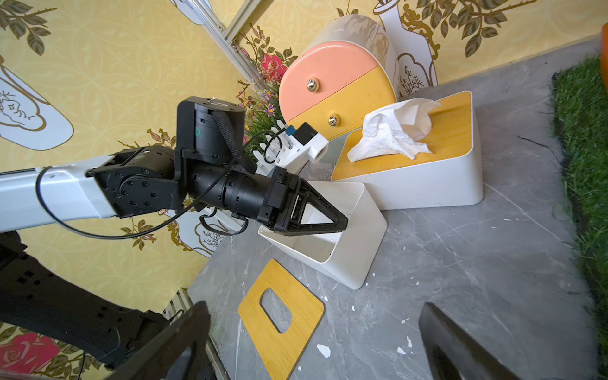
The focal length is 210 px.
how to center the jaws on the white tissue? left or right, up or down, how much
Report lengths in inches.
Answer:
right: 4.1, up: 1.5
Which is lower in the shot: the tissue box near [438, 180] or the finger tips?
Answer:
the finger tips
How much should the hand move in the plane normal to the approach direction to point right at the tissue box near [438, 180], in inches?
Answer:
right: 6.7, down: 1.1
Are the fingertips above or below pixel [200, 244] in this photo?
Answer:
below
